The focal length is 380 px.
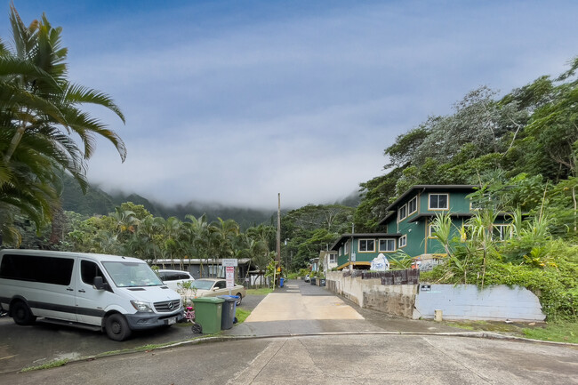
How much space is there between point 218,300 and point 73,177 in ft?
16.5

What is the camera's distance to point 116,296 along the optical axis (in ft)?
29.3

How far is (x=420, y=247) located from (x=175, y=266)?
30.6 meters

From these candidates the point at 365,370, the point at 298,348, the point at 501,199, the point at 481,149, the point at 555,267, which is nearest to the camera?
the point at 365,370

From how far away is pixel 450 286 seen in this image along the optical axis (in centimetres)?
1154

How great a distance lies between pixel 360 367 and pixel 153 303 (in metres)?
5.19

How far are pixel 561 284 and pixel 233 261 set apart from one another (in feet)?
41.4

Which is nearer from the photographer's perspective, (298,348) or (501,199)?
(298,348)

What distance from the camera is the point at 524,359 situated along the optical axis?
7.10 meters

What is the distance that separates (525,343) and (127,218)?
46.7m

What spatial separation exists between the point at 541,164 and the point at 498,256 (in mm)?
19827

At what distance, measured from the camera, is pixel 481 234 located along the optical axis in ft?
40.0

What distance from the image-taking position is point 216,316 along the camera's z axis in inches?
383

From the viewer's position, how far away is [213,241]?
40719mm

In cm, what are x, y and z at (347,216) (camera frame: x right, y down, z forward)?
(1203, 496, 7781)

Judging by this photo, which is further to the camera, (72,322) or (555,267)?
(555,267)

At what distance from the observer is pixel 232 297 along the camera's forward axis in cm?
1069

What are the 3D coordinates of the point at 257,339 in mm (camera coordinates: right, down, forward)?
(-793, 3687, 9469)

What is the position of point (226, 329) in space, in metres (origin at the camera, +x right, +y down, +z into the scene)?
(-1.71, 3.74, 10.29)

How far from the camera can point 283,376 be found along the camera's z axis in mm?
6000

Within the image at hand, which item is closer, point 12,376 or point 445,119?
point 12,376

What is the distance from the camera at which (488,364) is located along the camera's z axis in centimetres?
664

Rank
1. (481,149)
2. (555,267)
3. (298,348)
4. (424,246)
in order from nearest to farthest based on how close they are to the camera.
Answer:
(298,348) → (555,267) → (424,246) → (481,149)
